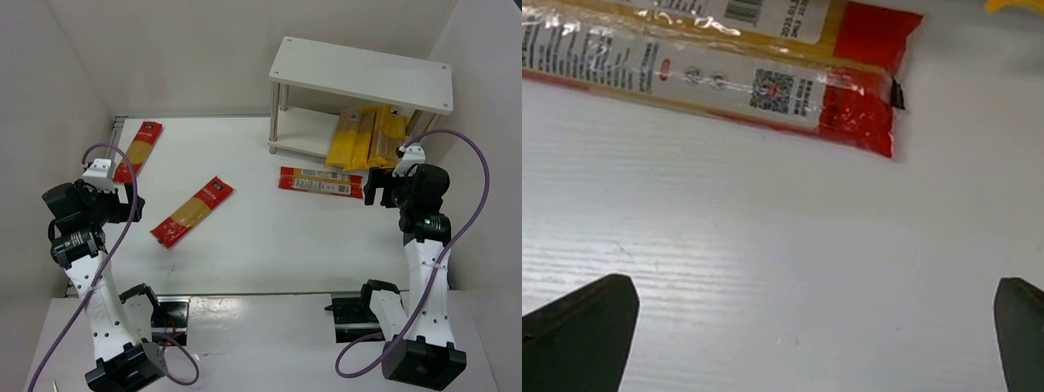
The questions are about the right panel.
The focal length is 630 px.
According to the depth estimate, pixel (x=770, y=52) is 369 mm from the camera.
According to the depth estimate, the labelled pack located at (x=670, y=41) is 378 mm from the camera.
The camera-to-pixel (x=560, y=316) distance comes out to 117 mm.
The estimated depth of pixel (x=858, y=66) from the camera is 363 mm.
